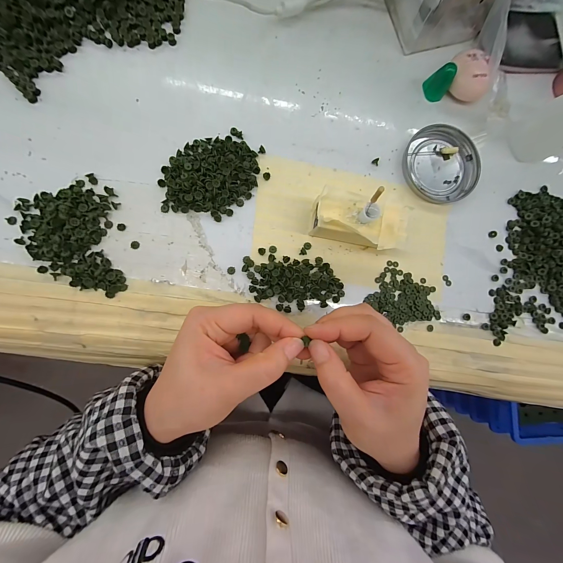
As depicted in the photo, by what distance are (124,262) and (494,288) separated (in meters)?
0.36

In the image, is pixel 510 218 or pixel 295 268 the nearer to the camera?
pixel 295 268

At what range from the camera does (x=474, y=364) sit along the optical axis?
0.841 ft

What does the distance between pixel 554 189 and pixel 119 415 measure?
45.5cm

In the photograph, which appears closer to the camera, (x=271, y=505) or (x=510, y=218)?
(x=271, y=505)

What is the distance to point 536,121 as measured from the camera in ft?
0.84

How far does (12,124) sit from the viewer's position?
0.23 metres

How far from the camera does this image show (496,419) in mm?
739

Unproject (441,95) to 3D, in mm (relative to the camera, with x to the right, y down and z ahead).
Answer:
(168, -196, 273)

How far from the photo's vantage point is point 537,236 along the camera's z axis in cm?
26.7

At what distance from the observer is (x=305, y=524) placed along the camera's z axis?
181mm

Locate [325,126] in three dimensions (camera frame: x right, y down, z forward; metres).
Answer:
(0.044, -0.156, 0.262)

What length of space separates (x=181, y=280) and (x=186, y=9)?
26.6 centimetres

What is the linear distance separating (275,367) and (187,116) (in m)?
0.24

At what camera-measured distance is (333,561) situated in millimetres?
164

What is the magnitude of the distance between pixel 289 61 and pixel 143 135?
0.16m

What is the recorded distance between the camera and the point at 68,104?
0.780ft

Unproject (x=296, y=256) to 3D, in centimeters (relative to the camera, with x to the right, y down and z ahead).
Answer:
(1.4, -2.4, 24.7)

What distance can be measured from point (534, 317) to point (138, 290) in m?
0.39

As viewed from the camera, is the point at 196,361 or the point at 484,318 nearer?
the point at 196,361

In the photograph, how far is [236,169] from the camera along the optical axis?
238 millimetres
